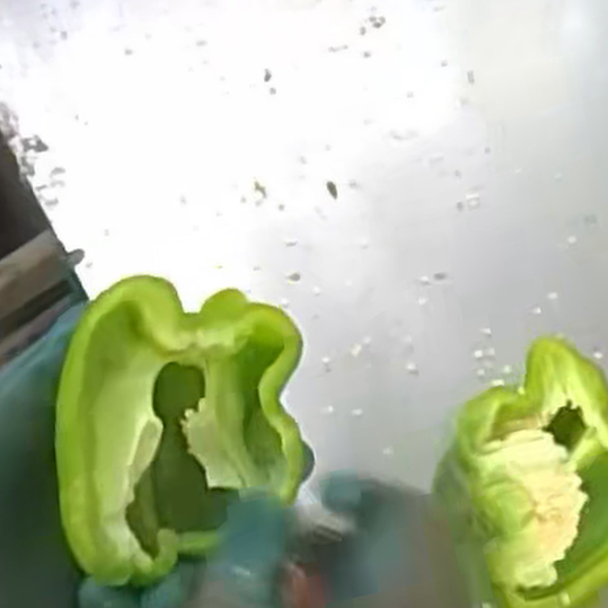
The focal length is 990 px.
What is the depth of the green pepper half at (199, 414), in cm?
39.1
